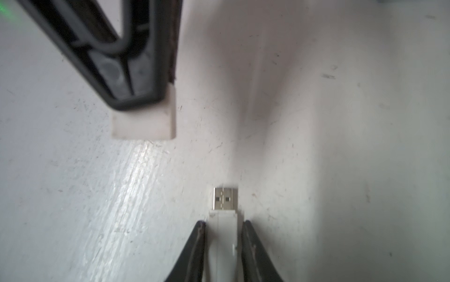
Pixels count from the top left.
the metal plug at x=225, y=198 distance along gripper axis: 12 millimeters.
estimated depth of the white USB drive at x=223, y=234: 90 millimeters.
left/right shift for the white USB drive at x=223, y=234: Left 1 millimeter.
the cover at x=144, y=124 vert. offset from the tool axis, wrist cam: Up 71 millimeters.
